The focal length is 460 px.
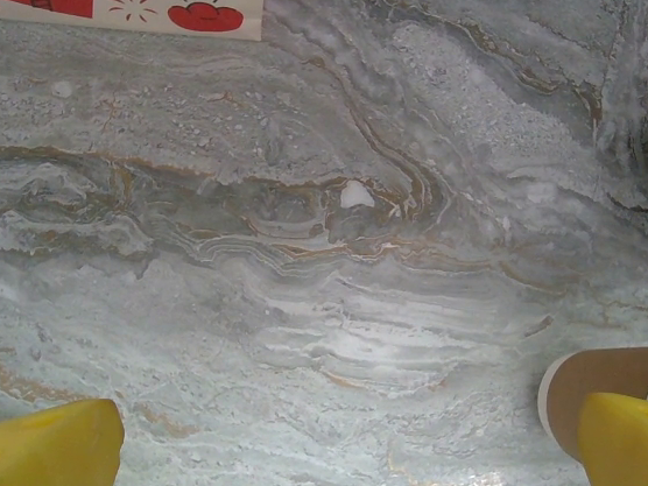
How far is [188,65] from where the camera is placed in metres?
0.28

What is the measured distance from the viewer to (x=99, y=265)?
0.25 meters

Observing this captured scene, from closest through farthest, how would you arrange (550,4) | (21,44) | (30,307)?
(30,307)
(21,44)
(550,4)

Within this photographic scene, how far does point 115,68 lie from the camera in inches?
10.74

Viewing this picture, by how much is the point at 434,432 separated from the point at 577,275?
14.7 cm

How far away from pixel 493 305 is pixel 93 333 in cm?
23.8

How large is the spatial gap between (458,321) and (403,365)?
0.05m

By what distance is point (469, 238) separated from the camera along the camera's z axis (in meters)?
0.30

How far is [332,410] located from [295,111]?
18.3cm

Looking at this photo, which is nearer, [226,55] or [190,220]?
[190,220]

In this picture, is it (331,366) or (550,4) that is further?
(550,4)

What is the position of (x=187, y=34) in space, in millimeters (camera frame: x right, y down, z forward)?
(-84, -128, 284)

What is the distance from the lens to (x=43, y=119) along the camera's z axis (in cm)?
26.1

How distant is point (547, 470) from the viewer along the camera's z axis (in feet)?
0.92

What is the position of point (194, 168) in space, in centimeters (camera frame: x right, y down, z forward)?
(-7.6, -4.4, 27.1)

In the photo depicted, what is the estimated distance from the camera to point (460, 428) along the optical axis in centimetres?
27.4

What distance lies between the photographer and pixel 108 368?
0.24 metres

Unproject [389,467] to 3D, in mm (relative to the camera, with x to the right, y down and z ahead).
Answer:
(39, 132, 263)

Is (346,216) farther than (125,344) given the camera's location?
Yes

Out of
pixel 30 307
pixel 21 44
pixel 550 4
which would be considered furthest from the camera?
pixel 550 4

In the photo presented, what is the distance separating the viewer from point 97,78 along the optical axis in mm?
270

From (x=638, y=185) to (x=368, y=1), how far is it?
23.7cm

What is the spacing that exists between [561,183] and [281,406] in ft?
0.79
